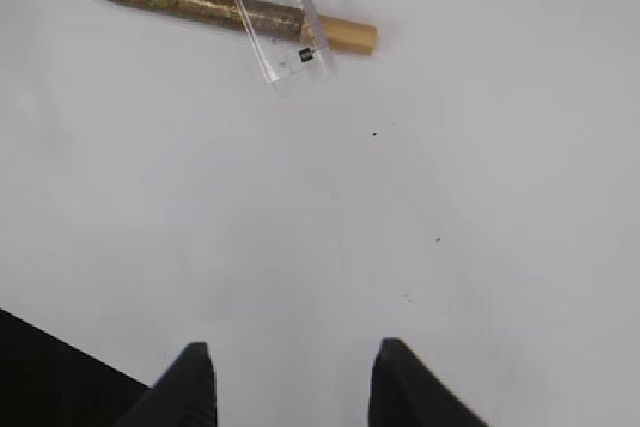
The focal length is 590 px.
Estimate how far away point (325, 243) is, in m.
0.283
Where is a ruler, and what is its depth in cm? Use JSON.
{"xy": [285, 59], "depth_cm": 26.3}
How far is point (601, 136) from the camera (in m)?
0.268
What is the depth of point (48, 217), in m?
0.287
